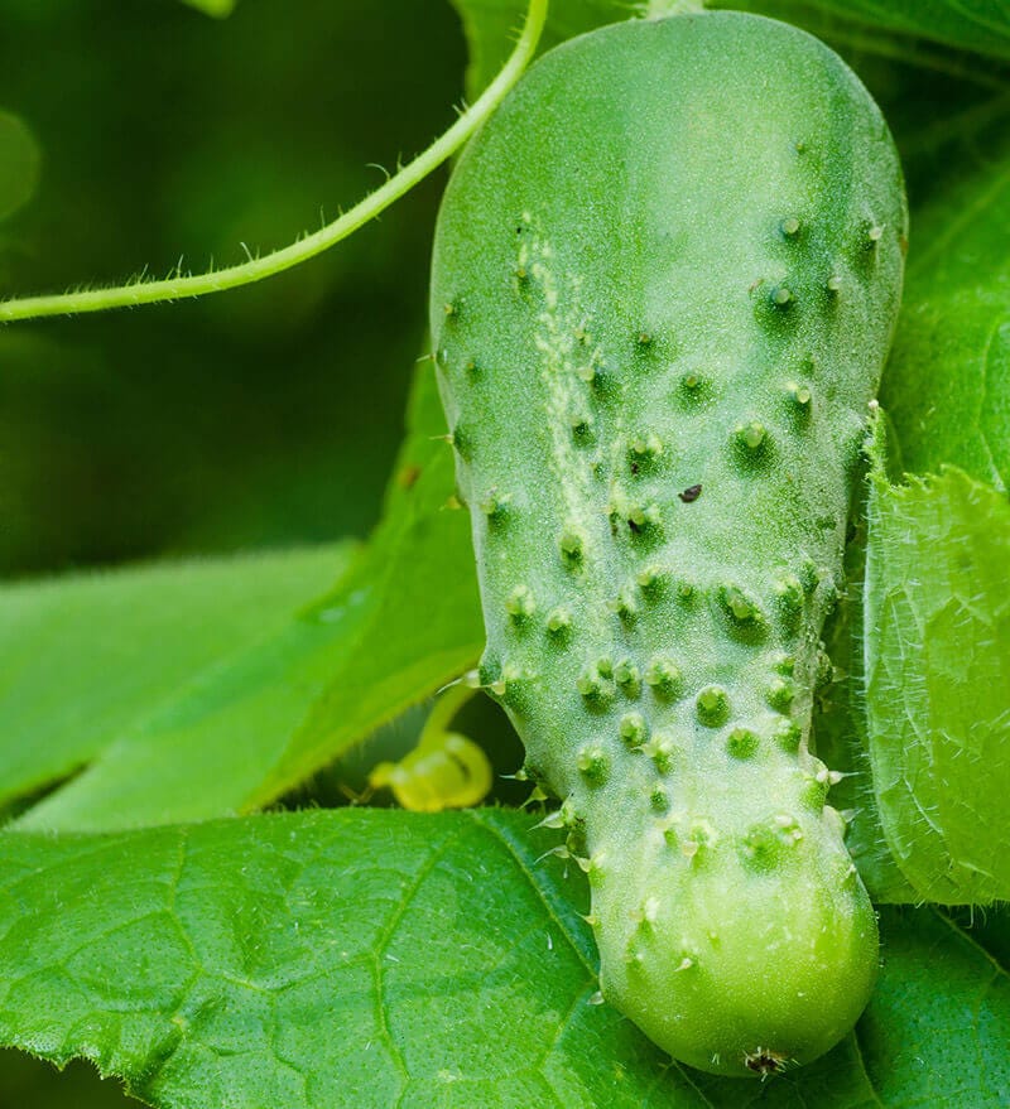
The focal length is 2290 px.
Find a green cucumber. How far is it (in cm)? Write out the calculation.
Location: (681, 490)
Edge pixels: (650, 20), (718, 1073)
Size in the image = sqrt((718 - 650)^2 + (1073 - 20)^2) = 1055 px
True size: about 9.3 cm
Distance from the camera = focal length * true size / size in the image = 2290 * 9.3 / 1055 = 20.2 cm
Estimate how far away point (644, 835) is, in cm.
19.1
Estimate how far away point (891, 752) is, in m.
0.20
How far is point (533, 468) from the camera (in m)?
0.20
